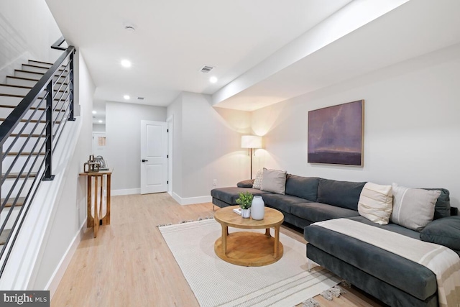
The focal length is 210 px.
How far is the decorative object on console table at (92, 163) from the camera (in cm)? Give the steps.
Endpoints: (92, 154), (91, 172)
Real size: about 26.3 cm
Size in the image = sqrt((92 - 91)^2 + (172 - 154)^2) = 18 px
Depth = focal length * real size / size in the image = 210 * 26.3 / 18 = 306.8 cm
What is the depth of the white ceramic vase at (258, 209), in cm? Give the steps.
Endpoints: (257, 195), (257, 220)
Real size: about 28.0 cm
Size in the image = 220 - 195 = 25 px
Depth = focal length * real size / size in the image = 210 * 28.0 / 25 = 235.2 cm
